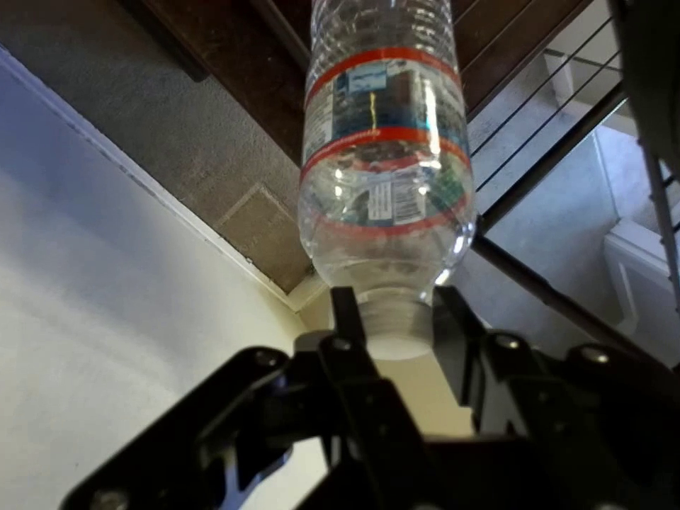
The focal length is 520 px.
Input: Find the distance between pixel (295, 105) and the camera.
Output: 45.3 centimetres
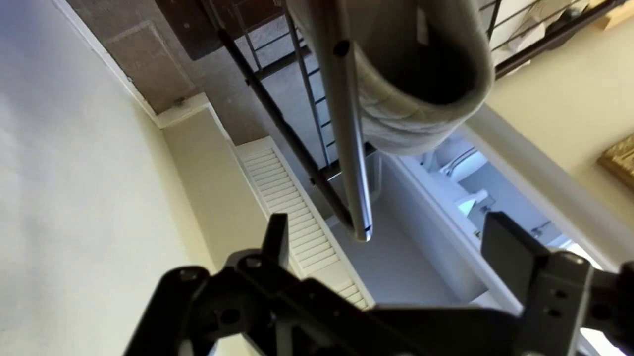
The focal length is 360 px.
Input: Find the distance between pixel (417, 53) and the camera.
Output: 23.0 centimetres
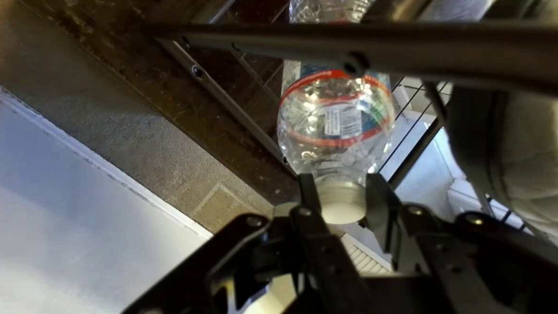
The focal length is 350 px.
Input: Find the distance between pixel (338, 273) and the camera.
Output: 8.8 centimetres
